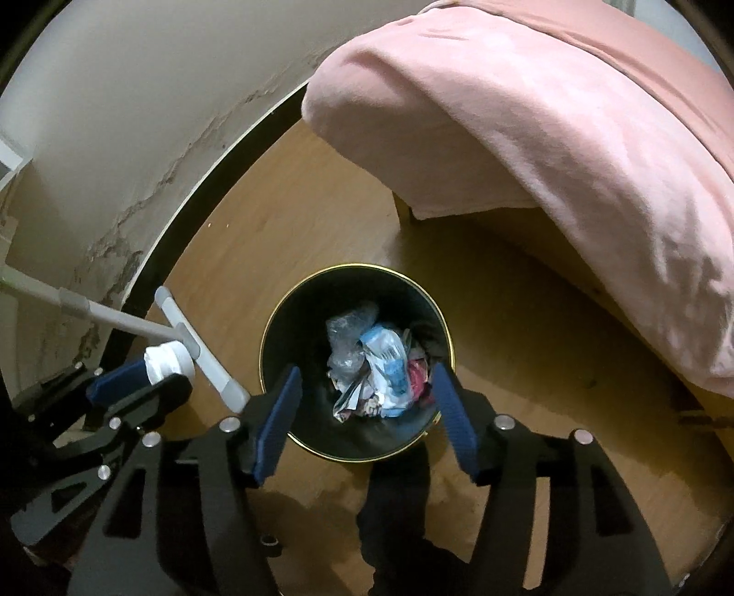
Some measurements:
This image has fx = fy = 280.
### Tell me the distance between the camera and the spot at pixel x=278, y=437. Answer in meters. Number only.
0.083

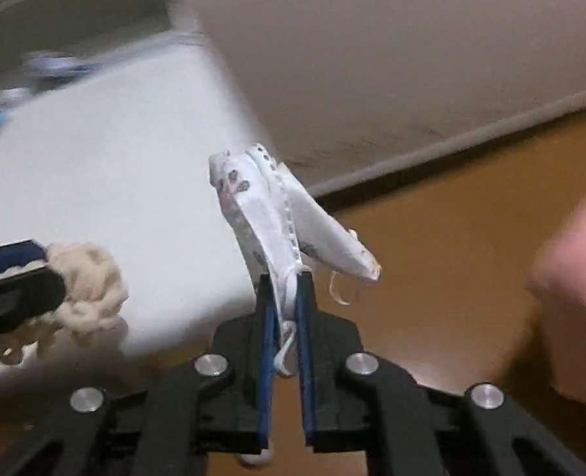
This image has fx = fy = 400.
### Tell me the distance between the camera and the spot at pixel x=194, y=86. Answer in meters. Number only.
0.345

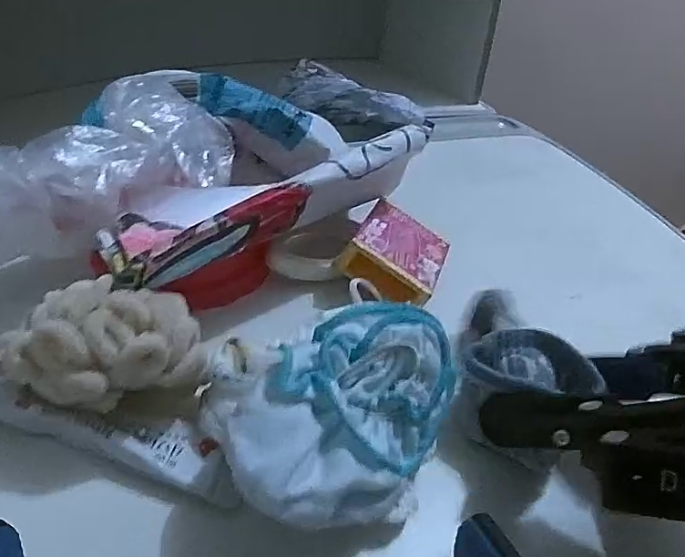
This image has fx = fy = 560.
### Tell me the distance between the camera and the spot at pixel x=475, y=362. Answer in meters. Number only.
0.198

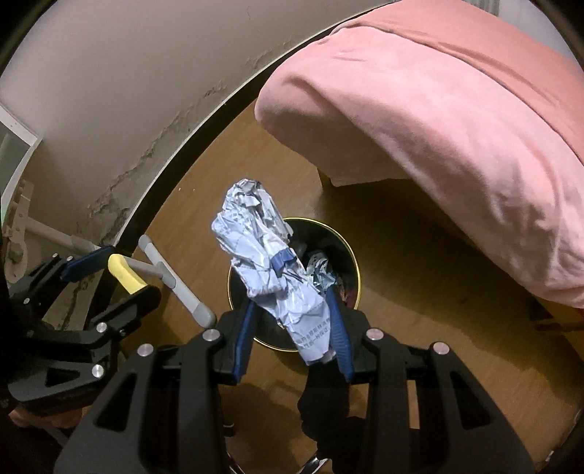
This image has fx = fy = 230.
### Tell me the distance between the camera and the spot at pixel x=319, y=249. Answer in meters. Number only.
0.505

